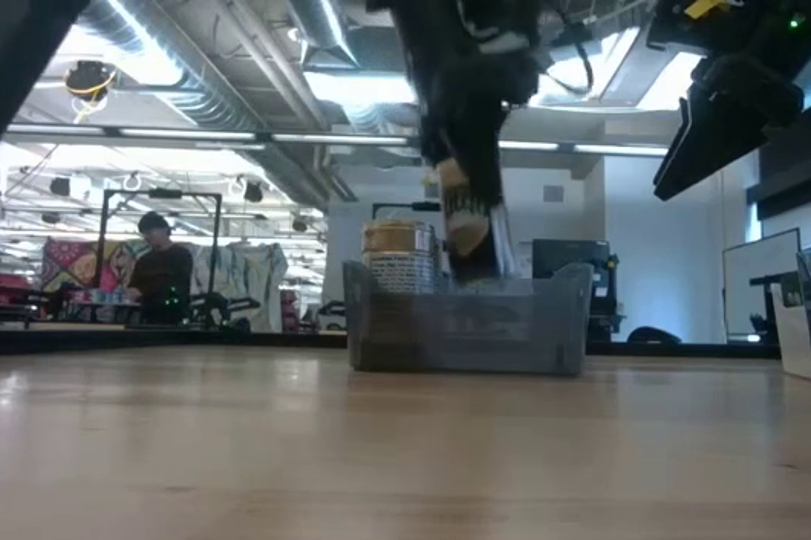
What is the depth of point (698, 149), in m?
0.34
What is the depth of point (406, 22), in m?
0.43
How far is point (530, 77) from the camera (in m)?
0.44
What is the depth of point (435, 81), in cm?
42.5
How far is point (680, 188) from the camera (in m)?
0.36
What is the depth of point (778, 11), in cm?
32.4
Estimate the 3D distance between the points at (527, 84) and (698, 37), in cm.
14.5
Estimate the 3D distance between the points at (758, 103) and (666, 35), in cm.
9.9
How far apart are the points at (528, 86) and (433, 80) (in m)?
0.08
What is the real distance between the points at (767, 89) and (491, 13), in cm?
25.2
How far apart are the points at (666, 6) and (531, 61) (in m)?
0.13
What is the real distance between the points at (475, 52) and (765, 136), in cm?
24.1
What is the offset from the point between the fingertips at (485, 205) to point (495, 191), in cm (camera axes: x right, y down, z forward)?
0.7, -0.7, -3.4
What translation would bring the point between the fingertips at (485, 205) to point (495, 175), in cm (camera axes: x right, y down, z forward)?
0.7, -2.1, -3.8
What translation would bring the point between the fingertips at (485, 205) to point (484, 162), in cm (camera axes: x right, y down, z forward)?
-0.3, -3.0, -4.4
